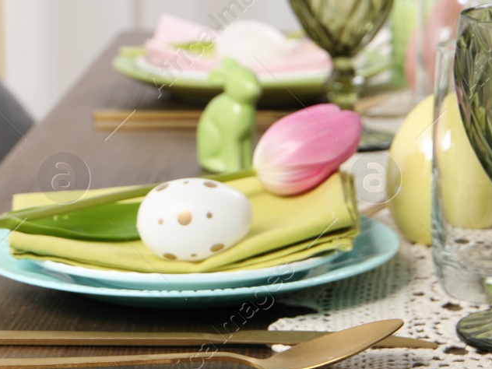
What's the distance between the turquoise plate at x=168, y=295 and the light green napkin at x=255, y=251?
1. 6 cm
2. 4 cm
Answer: 1. 6 cm
Distance of the gold knife at x=156, y=340 from the lens?
1. 38 cm
2. 82 cm
Answer: 2. 82 cm
How far away does the turquoise plate at x=168, y=295 sit from the point where this was shot?
1. 175 cm
2. 84 cm
Answer: 2. 84 cm
Pick the nearer of the light green napkin at x=255, y=251 and the green plate at x=209, y=91.
1. the green plate
2. the light green napkin
Answer: 2. the light green napkin
